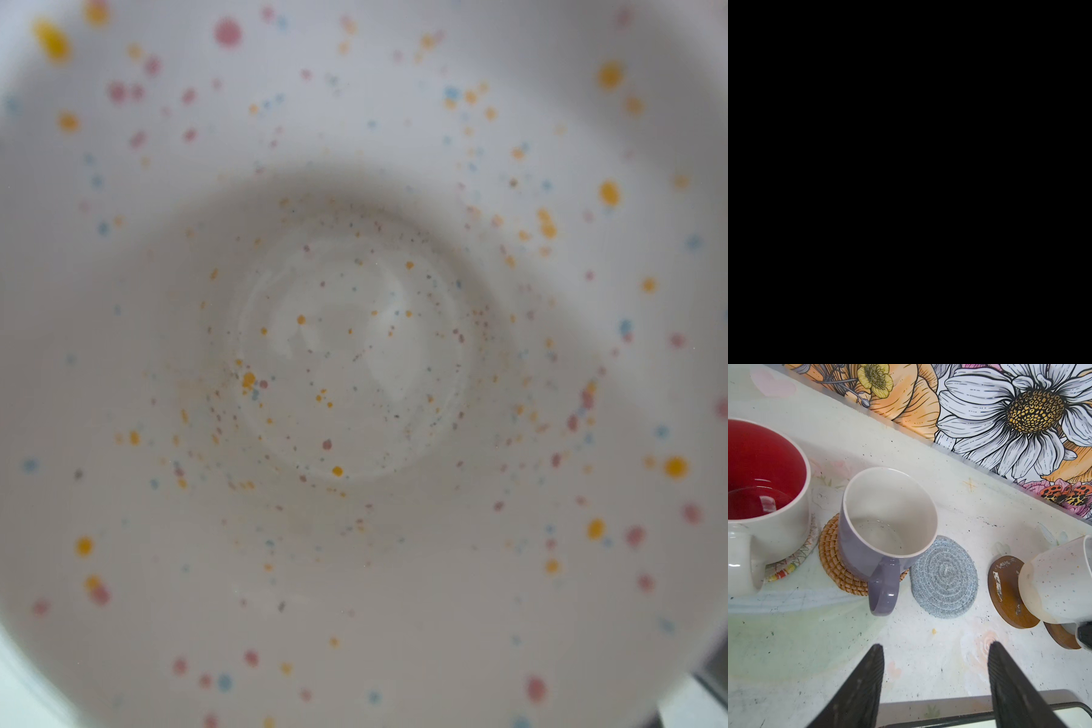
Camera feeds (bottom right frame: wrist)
closer to viewer the red-inside white cup at (728, 490) vs the empty grey woven coaster at (945, 578): the red-inside white cup
the speckled white cup at (1073, 581) or the plain brown disc coaster at (1006, 590) farther away: the plain brown disc coaster
the tan woven coaster at (830, 556) camera distance: 23.8 centimeters
real distance the speckled white cup at (1073, 581) to the spot at (774, 532): 28.3 centimeters
depth reading for the spot at (1041, 641): 30.1 centimeters
camera depth of the spot at (1034, 689): 6.3 centimeters
